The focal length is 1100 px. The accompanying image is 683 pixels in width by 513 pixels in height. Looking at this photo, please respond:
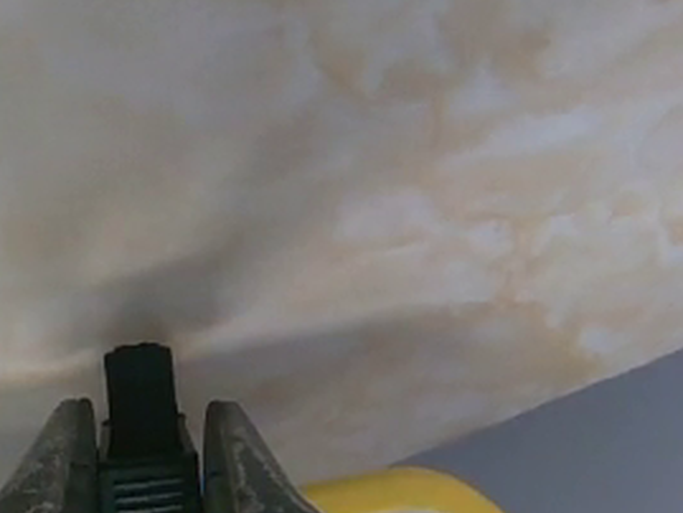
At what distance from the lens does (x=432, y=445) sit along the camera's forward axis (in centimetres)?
23.8

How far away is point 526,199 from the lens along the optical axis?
0.502 feet

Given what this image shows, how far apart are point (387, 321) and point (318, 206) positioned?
0.041 m

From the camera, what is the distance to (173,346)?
0.532 feet

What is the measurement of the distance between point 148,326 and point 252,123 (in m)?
0.046

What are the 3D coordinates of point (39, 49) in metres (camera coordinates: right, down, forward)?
(-0.028, -0.019, 0.099)

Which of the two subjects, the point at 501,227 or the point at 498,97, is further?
the point at 501,227

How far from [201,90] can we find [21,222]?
28 mm

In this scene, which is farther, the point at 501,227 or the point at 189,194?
the point at 501,227

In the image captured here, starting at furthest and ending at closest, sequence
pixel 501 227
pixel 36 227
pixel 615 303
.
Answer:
1. pixel 615 303
2. pixel 501 227
3. pixel 36 227

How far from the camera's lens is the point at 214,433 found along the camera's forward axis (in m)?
0.119

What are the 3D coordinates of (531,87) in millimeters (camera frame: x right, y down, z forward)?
(21, -19, 129)

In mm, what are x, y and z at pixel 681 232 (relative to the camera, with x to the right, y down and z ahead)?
(51, -4, 177)

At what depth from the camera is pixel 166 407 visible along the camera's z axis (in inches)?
5.59

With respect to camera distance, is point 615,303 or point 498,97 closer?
point 498,97

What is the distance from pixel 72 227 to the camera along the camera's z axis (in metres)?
0.126

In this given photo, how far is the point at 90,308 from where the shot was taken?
14.5 cm

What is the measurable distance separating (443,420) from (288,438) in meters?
0.034

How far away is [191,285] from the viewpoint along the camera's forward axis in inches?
5.79

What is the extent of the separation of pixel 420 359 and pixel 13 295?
8.1 centimetres

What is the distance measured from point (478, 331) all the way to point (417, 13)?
0.289ft

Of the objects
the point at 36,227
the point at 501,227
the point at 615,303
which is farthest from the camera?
the point at 615,303

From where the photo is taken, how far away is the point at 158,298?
0.147m
